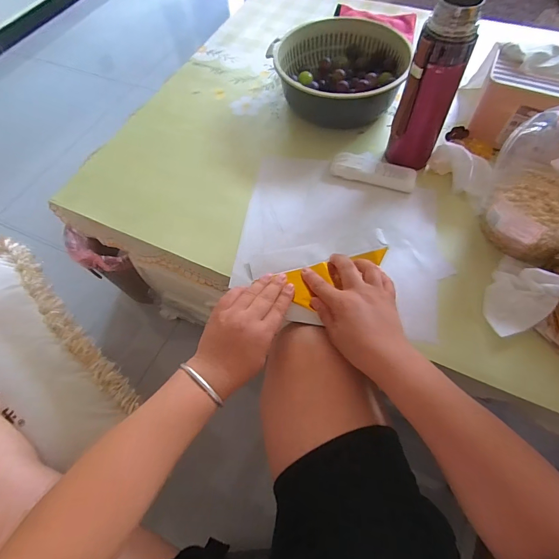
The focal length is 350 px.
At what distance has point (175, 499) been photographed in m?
0.930

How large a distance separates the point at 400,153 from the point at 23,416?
0.702 meters

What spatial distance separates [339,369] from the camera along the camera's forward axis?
0.397 metres

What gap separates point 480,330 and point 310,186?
300 millimetres

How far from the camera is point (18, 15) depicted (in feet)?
6.270

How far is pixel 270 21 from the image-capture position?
0.757 m

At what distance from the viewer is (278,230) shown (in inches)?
19.30

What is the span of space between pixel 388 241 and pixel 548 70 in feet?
1.113

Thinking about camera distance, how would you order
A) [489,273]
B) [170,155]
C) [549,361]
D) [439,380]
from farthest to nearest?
1. [170,155]
2. [489,273]
3. [549,361]
4. [439,380]

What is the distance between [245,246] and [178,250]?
0.101 metres

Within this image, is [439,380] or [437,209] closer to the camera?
[439,380]

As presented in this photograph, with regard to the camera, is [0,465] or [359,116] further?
[359,116]

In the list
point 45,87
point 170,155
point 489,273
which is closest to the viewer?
point 489,273

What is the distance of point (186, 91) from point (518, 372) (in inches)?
27.63

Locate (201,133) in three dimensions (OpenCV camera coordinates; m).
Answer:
(-0.134, -0.252, 0.595)

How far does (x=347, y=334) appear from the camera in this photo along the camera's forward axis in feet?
1.223

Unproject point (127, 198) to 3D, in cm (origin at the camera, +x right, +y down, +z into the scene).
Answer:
(-24.3, -13.0, 55.2)

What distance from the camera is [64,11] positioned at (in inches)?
79.24

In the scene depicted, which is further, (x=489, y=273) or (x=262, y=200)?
(x=262, y=200)

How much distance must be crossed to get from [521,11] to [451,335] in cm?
118.2

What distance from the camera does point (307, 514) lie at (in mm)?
434

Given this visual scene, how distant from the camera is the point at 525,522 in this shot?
0.908 ft

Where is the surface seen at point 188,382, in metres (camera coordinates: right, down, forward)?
(-0.096, 0.110, 0.371)
